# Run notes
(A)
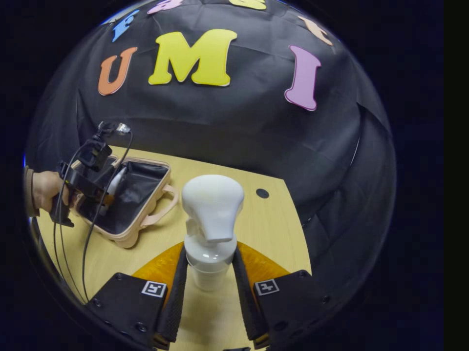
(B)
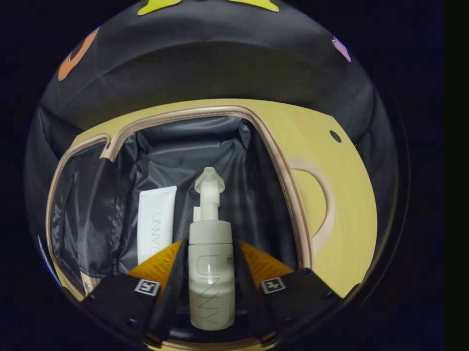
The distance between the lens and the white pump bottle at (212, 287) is 8.7 cm.
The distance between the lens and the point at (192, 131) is 28.5 cm.
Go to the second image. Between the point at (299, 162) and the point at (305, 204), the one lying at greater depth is the point at (299, 162).
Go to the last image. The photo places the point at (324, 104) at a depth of 56.3 cm.
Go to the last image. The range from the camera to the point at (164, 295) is 5.3 cm.
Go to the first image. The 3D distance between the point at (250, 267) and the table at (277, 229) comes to 42.2 cm.
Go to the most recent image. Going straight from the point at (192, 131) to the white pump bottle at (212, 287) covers 27.9 cm.
